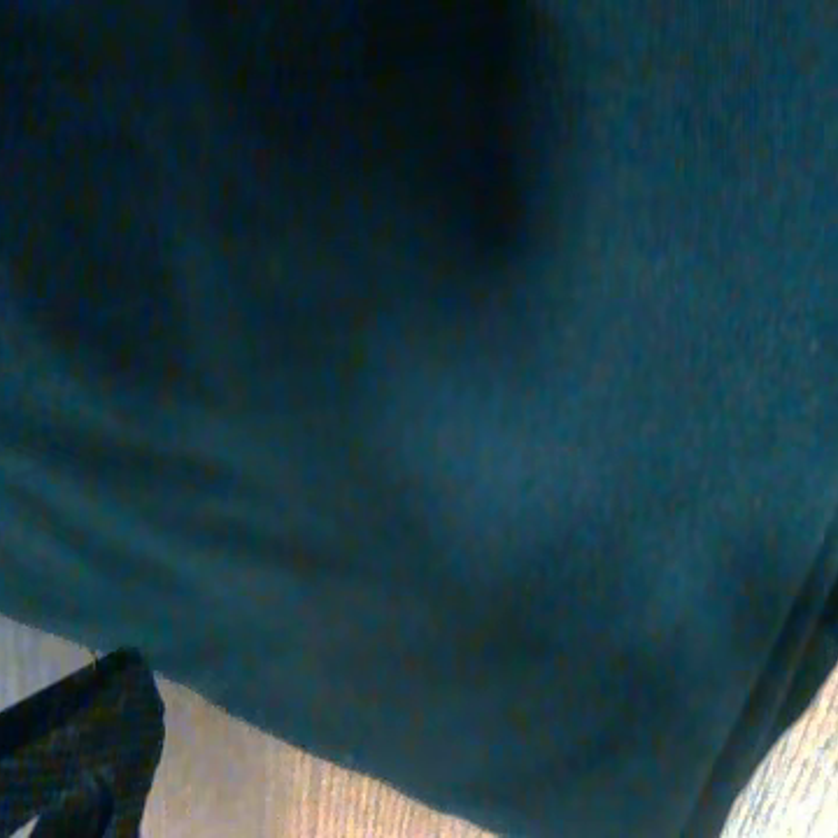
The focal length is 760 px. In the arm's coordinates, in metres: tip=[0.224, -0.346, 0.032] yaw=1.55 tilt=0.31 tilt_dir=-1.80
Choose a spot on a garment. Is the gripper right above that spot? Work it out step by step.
Garment: at (364, 324)
Where the gripper would land: (588, 541)
Error right in the picture: about -0.041 m
Error up in the picture: about 0.034 m
Picture right, in the arm's axes = (cos(yaw), sin(yaw)) = (cos(1.55), sin(1.55)) = (0.021, 1.000)
Picture up, in the arm's axes = (-sin(yaw), cos(yaw)) = (-1.000, 0.021)
Move = error right * picture right + error up * picture up = -0.041 * (0.021, 1.000) + 0.034 * (-1.000, 0.021) = (-0.035, -0.040) m
New position = tip + move = (0.224, -0.346) + (-0.035, -0.040) = (0.189, -0.386) m
Length of the move = sqrt((-0.035)^2 + (-0.040)^2) = 0.053 m
Lined up (within 0.02 m)? 0.053 >= 0.02, so no
